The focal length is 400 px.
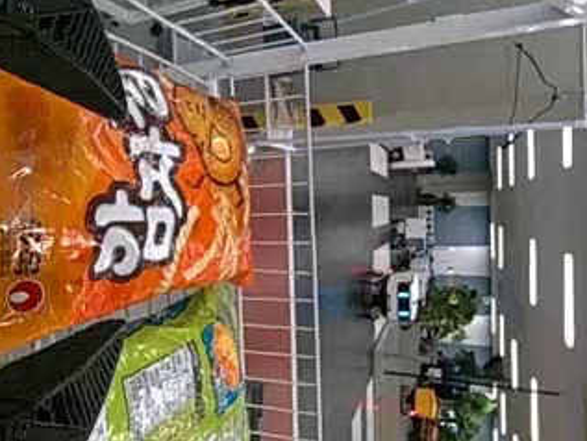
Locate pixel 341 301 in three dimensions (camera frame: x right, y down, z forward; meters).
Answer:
(0.622, 1.046, 5.231)

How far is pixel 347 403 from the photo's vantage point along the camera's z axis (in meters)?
5.068

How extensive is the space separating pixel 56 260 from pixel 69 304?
0.081 ft

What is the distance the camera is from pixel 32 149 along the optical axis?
17.3 cm

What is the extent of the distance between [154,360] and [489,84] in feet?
6.352

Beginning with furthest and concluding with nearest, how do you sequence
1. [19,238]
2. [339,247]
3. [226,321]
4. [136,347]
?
[339,247] > [226,321] > [136,347] > [19,238]

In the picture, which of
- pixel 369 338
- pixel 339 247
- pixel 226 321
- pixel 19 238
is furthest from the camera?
pixel 369 338

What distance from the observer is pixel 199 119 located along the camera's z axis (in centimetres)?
28.2

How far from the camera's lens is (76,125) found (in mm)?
188

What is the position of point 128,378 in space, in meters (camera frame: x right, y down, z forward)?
(-0.093, 0.089, 0.223)

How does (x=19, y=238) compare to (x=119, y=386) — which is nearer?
(x=19, y=238)

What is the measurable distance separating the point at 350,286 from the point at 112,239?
558.5cm

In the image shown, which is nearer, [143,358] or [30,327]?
[30,327]

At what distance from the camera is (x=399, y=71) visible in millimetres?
1905

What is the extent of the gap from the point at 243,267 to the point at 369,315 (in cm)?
609.1

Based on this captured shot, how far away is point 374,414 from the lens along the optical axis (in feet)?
20.430

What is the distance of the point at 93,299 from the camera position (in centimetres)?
20.4

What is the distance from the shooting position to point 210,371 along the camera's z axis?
11.47 inches

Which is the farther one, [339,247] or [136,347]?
[339,247]

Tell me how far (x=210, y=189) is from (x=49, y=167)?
4.56 inches

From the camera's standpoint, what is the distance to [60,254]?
18.3 centimetres

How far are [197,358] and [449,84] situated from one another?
188.4 cm

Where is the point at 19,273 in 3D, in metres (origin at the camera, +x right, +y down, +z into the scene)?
(-0.119, 0.023, 0.170)
